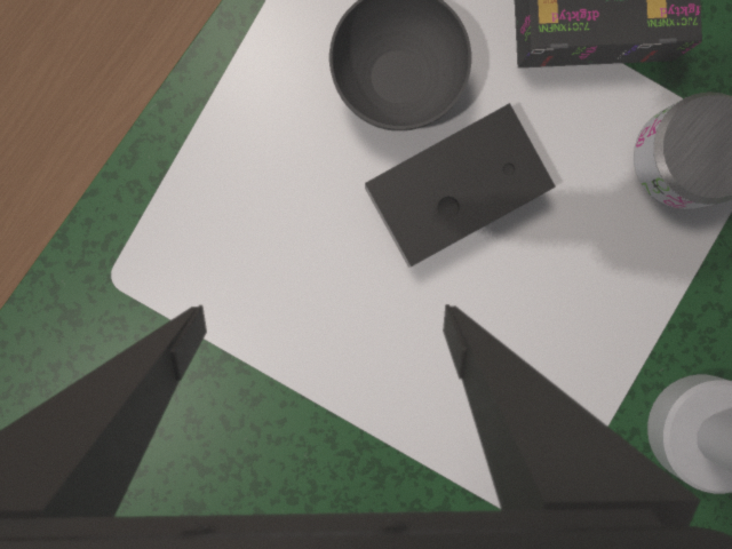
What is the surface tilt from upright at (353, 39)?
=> 45°
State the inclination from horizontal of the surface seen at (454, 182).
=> 0°
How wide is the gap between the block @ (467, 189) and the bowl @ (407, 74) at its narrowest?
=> 1.5 centimeters
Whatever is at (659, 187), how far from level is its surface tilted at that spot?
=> 90°
